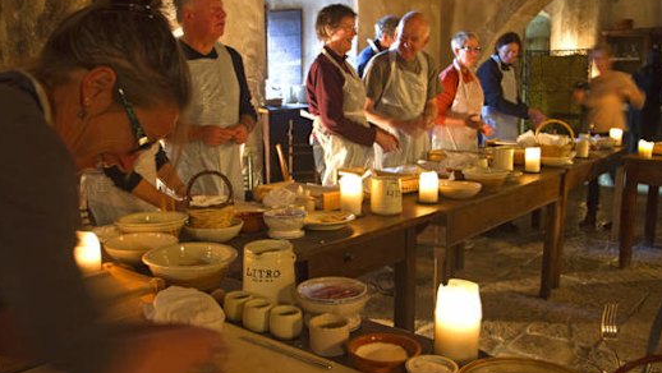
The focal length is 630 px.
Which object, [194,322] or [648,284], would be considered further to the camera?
[648,284]

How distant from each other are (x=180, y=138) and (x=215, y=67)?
6.61 ft

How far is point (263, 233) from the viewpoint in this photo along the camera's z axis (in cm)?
245

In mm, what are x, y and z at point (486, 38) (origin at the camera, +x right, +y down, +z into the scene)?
(1924, -1829, 7858)

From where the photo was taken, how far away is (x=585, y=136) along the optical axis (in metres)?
5.17

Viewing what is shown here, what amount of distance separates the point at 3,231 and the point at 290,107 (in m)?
6.81

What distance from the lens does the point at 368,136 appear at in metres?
4.03

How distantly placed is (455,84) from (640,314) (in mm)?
2356

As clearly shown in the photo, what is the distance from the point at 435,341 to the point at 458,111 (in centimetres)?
412

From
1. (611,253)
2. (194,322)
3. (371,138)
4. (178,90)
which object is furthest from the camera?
(611,253)

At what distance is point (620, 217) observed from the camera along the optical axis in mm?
5135

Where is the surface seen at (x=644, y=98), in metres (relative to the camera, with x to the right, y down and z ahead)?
(3.90, -1.09, 7.90)

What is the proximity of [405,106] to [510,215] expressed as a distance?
140 cm

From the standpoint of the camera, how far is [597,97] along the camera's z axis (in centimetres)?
626

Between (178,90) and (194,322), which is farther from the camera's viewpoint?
(194,322)

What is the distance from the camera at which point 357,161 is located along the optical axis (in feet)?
13.8

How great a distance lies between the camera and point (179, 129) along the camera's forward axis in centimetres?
136

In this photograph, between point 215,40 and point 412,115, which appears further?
point 412,115

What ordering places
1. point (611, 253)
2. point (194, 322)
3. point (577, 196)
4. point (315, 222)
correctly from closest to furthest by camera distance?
point (194, 322)
point (315, 222)
point (611, 253)
point (577, 196)

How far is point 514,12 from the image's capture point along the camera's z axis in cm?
772

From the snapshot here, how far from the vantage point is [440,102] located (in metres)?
5.22

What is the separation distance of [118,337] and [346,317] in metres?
0.75

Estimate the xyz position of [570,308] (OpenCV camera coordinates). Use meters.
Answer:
(1.46, 0.75, 3.89)
